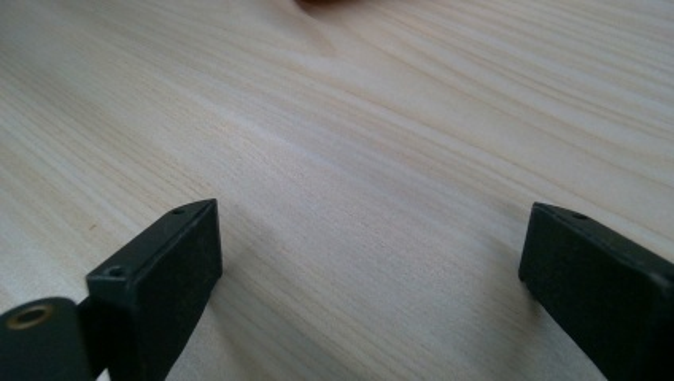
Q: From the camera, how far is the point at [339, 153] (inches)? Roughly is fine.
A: about 5 inches
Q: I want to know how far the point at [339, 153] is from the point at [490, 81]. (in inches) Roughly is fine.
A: about 3 inches
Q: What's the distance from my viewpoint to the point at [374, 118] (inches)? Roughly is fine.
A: about 5 inches
